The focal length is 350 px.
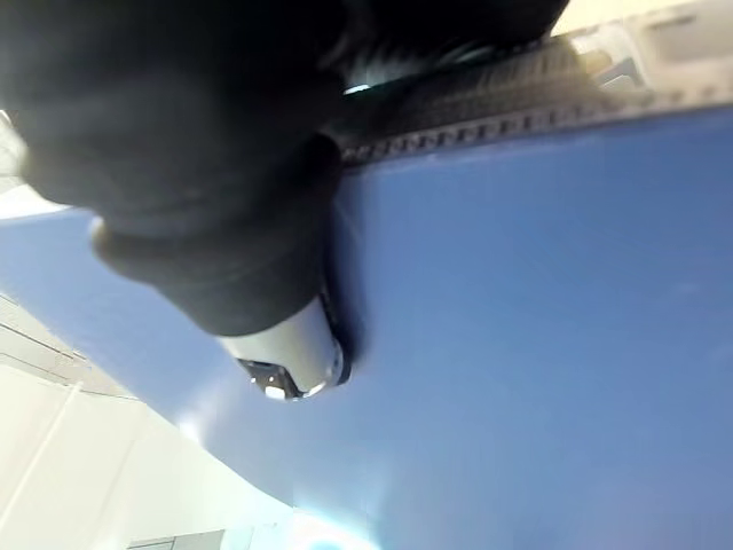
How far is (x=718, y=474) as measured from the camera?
0.082 metres

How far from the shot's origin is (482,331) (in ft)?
0.254

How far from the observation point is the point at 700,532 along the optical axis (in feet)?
0.342

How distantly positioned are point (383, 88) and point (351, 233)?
31 mm

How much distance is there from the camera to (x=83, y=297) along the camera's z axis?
138 millimetres

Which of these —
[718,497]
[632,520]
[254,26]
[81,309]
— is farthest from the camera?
[81,309]

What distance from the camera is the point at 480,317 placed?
0.247ft

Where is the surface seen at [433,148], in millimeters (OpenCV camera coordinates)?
(13, -23, 56)

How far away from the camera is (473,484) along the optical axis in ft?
0.420

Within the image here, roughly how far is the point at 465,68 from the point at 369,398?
92 mm

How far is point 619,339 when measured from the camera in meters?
0.067

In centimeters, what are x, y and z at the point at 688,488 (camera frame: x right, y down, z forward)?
(9.0, 5.4, 9.0)

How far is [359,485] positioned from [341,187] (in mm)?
156

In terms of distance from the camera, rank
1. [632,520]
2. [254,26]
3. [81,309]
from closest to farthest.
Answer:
[254,26] < [632,520] < [81,309]

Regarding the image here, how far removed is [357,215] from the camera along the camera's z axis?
7.0 cm

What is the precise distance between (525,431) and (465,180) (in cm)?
7.6

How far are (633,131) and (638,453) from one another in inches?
3.30

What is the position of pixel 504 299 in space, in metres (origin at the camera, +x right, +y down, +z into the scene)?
(0.030, 0.002, 0.070)

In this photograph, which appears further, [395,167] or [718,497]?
[718,497]

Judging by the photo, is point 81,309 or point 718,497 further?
point 81,309

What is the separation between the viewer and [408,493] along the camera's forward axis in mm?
156

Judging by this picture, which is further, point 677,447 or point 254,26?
point 677,447
